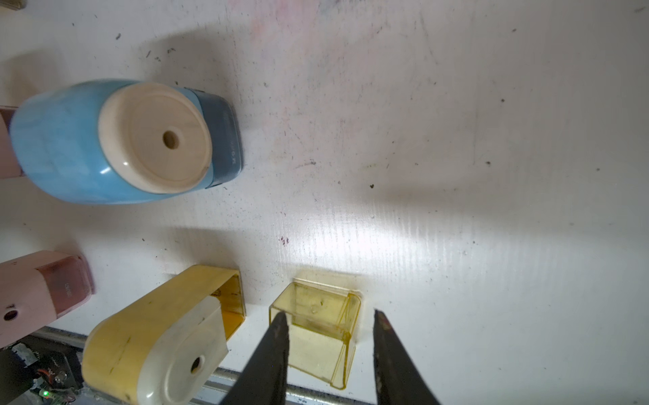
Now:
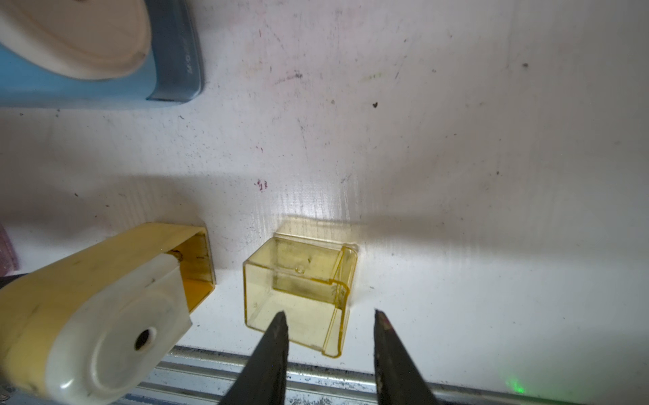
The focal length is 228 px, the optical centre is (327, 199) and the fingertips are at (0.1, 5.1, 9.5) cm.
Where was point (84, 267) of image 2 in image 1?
[155, 306]
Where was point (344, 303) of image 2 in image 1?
[349, 339]
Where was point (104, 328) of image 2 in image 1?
[173, 356]
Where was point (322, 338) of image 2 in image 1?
[331, 370]
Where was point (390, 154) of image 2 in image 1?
[385, 223]
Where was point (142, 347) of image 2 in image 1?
[195, 370]
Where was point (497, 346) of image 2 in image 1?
[487, 389]
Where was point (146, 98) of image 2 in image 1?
[205, 188]
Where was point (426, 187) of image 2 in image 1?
[416, 250]
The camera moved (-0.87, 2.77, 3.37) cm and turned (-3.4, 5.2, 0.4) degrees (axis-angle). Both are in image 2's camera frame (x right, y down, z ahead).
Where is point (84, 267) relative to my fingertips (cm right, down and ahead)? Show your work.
In image 1: (155, 306)
Lens distortion: small
With the camera's turn undone = (155, 306) rotated by (3.4, -5.2, -0.4) degrees = (126, 299)
Parallax in x = 126 - 84 = 42 px
Pixels from centre = 126 - 327 = -201 px
Depth = (focal length × move right - pixels from centre × move ahead) / parallax = (228 × (-0.87) - (-201) × 3.37) / 42 = (-198.36 - (-677.37)) / 42 = 479.01 / 42 = 11.4 cm
Right of the camera ≈ -12.2 cm
Down from the camera ≈ 3.2 cm
Offset = (right, down, depth) - fingertips = (-12.2, 3.2, 11.4) - (0.1, 5.1, 9.5) = (-12.3, -1.9, 1.9) cm
If I closed now, would that point be between the fingertips? no
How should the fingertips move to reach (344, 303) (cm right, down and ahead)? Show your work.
In image 1: (349, 339)
Lens distortion: small, but non-square pixels can throw off triangulation
Depth by eye ≈ 13.4 cm
Right of the camera ≈ 1.0 cm
Down from the camera ≈ 5.7 cm
Offset = (right, down, depth) - fingertips = (1.0, 5.7, 13.4) - (0.1, 5.1, 9.5) = (0.9, 0.6, 3.9) cm
If I closed now, would that point be between the fingertips? no
